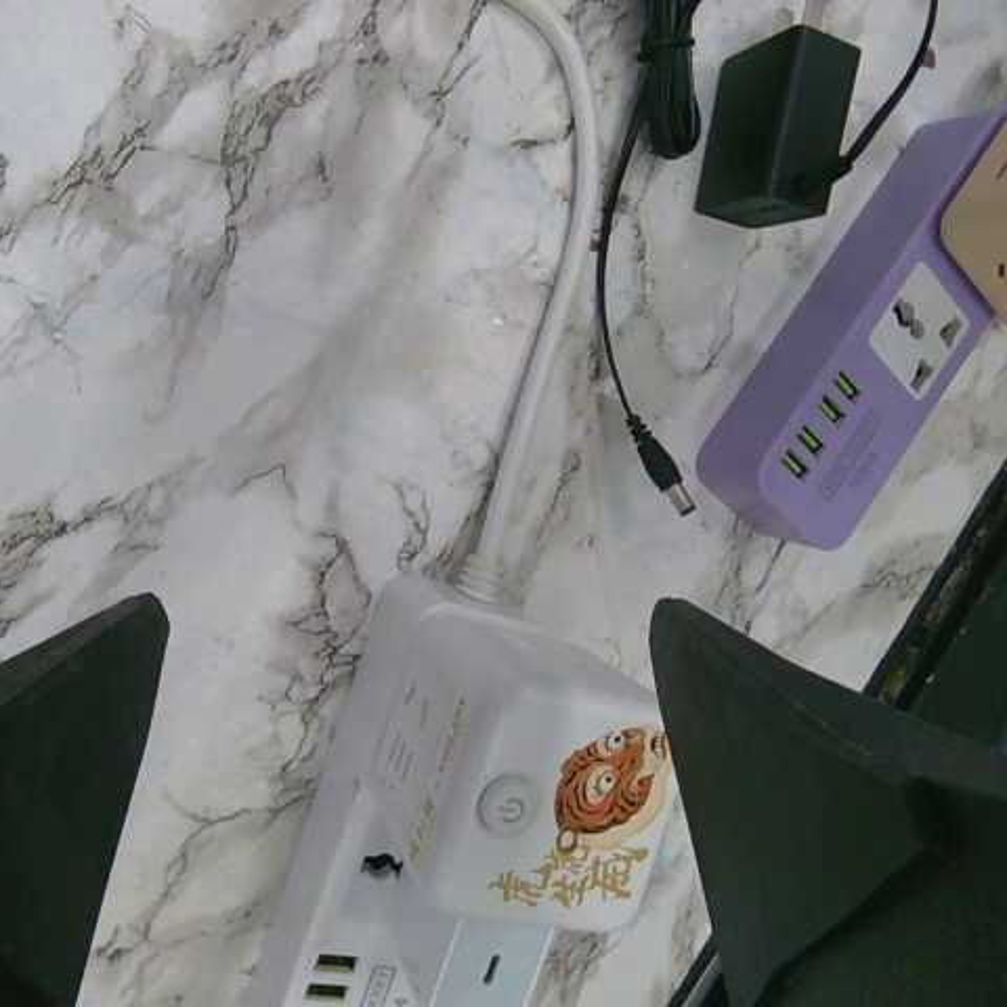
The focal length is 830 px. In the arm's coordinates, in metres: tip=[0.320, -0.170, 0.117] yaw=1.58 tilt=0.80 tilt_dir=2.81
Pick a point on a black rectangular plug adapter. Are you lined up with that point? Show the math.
Black rectangular plug adapter: at (783, 93)
Spot straight below the gripper: (309, 535)
Error right in the picture ≈ 0.133 m
Error up in the picture ≈ 0.128 m
Picture right, in the arm's axes = (cos(yaw), sin(yaw)) = (cos(1.58), sin(1.58)) = (-0.009, 1.000)
Picture up, in the arm's axes = (-sin(yaw), cos(yaw)) = (-1.000, -0.009)
Move = error right × picture right + error up × picture up = 0.133 × (-0.009, 1.000) + 0.128 × (-1.000, -0.009) = (-0.129, 0.132) m
Target = tip + move = (0.320, -0.170) + (-0.129, 0.132) = (0.191, -0.038) m
Distance to move = √((-0.129)² + 0.132²) = 0.185 m
Lined up (within 0.02 m)? 0.185 ≥ 0.02, so no
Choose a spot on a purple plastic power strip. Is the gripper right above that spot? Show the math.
Purple plastic power strip: at (817, 431)
Spot straight below the gripper: (309, 535)
Error right in the picture ≈ 0.159 m
Error up in the picture ≈ 0.030 m
Picture right, in the arm's axes = (cos(yaw), sin(yaw)) = (cos(1.58), sin(1.58)) = (-0.009, 1.000)
Picture up, in the arm's axes = (-sin(yaw), cos(yaw)) = (-1.000, -0.009)
Move = error right × picture right + error up × picture up = 0.159 × (-0.009, 1.000) + 0.030 × (-1.000, -0.009) = (-0.031, 0.159) m
Target = tip + move = (0.320, -0.170) + (-0.031, 0.159) = (0.289, -0.011) m
Distance to move = √((-0.031)² + 0.159²) = 0.162 m
Lined up (within 0.02 m)? 0.162 ≥ 0.02, so no
